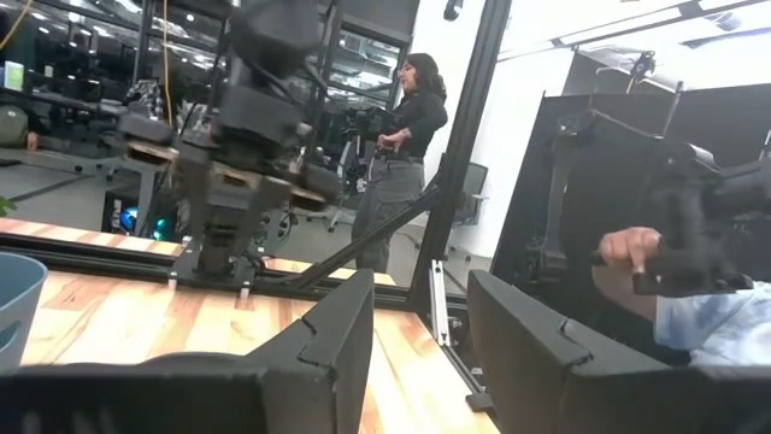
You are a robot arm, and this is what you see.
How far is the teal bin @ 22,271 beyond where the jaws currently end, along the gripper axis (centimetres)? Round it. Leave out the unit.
19
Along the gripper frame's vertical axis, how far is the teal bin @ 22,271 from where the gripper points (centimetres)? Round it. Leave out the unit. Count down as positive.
10
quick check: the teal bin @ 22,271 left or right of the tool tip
left
